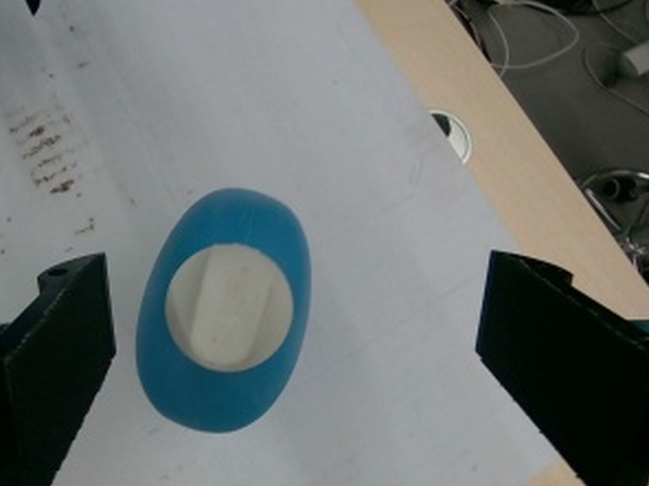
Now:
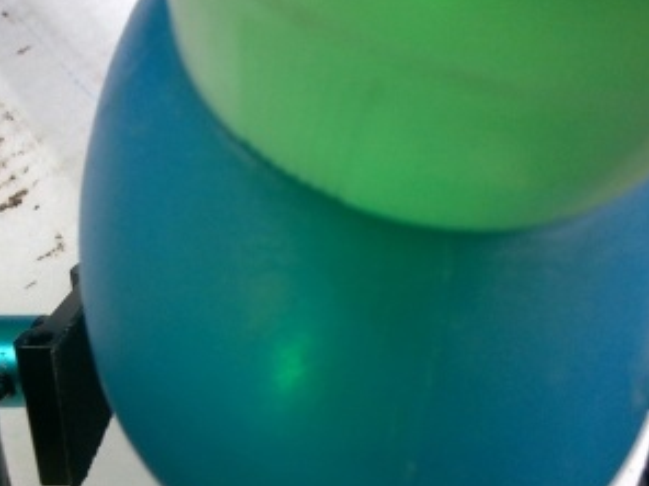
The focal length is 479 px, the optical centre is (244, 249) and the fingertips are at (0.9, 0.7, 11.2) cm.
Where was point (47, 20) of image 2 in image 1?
[103, 40]
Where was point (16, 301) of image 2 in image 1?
[58, 259]
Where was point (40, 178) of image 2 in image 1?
[83, 173]
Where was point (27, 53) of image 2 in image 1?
[85, 68]
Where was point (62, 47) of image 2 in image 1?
[112, 67]
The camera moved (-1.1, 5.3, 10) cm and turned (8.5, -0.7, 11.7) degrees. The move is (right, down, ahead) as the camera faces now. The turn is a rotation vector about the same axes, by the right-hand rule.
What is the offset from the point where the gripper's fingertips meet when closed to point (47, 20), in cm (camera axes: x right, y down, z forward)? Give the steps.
In image 1: (103, 40)
Lens distortion: small
Without the rotation = (103, 40) rotated by (-8.5, 0.7, -11.7) degrees = (85, 150)
Disparity in y = 150 - 20 = 130 px
Pixels from centre = 150 - 249 = -99 px
Depth = (focal length * move down - pixels from centre * move ahead) / disparity = (479 * 5.3 - (-99) * 10) / 130 = (2538.7 - (-990)) / 130 = 3528.7 / 130 = 27.1 cm
Right of the camera = (x - centre x) * depth / focal length = (47 - 244) * 27.1 / 479 = -11.1 cm
Down from the camera = (y - centre y) * depth / focal length = (20 - 249) * 27.1 / 479 = -13.0 cm
From the fingertips = (right, down, depth) - fingertips = (-11.1, -13.0, 27.1) - (0.9, 0.7, 11.2) = (-12.0, -13.7, 15.9) cm
Is that point where the fingertips would close? no
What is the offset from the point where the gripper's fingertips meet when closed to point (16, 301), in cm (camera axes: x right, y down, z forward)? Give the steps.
In image 1: (58, 259)
Lens distortion: small
Without the rotation = (58, 259) rotated by (-8.5, 0.7, -11.7) degrees = (74, 368)
Disparity in y = 368 - 301 = 67 px
Pixels from centre = 368 - 249 = 119 px
Depth = (focal length * move down - pixels from centre * move ahead) / disparity = (479 * 5.3 - 119 * 10) / 67 = (2538.7 - 1190) / 67 = 1348.7 / 67 = 20.1 cm
Right of the camera = (x - centre x) * depth / focal length = (16 - 244) * 20.1 / 479 = -9.6 cm
Down from the camera = (y - centre y) * depth / focal length = (301 - 249) * 20.1 / 479 = 2.2 cm
From the fingertips = (right, down, depth) - fingertips = (-9.6, 2.2, 20.1) - (0.9, 0.7, 11.2) = (-10.5, 1.5, 8.9) cm
Is that point where the fingertips would close? no
